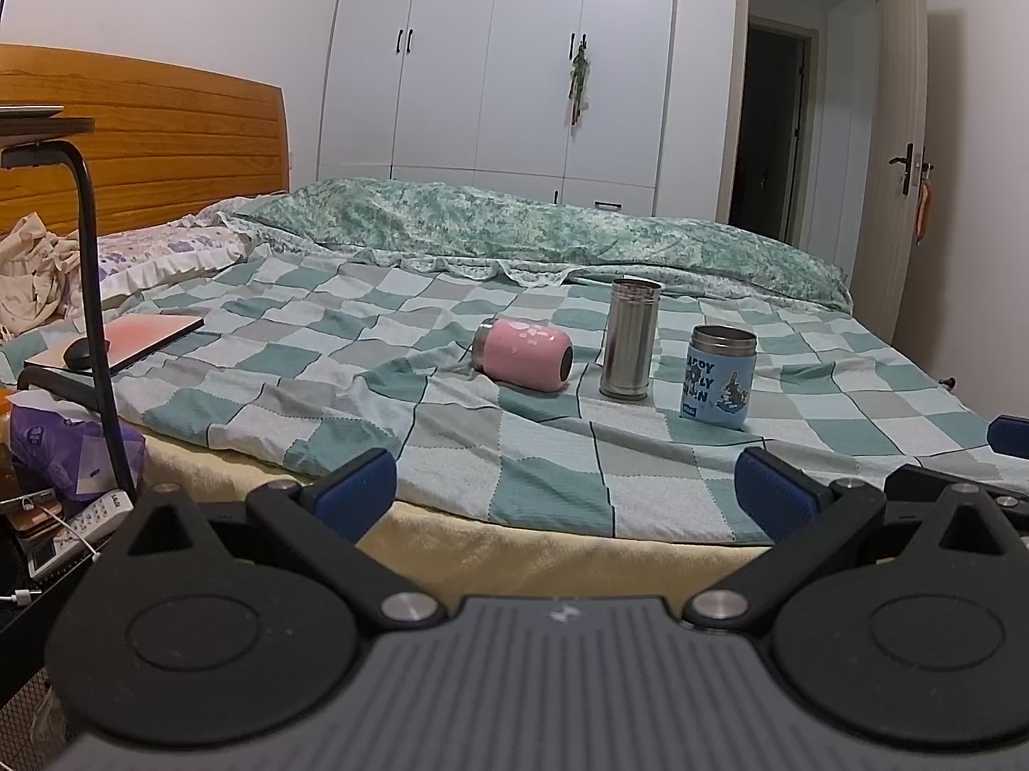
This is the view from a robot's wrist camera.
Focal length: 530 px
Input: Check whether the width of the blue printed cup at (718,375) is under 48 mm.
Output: nope
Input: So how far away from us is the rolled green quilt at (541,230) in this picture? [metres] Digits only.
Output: 1.393
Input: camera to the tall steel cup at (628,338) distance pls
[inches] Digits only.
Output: 26.4
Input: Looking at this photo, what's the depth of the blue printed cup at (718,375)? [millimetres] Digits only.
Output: 581
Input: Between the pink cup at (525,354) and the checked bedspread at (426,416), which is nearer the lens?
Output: checked bedspread
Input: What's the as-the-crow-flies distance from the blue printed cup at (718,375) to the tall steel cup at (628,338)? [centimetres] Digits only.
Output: 13.5
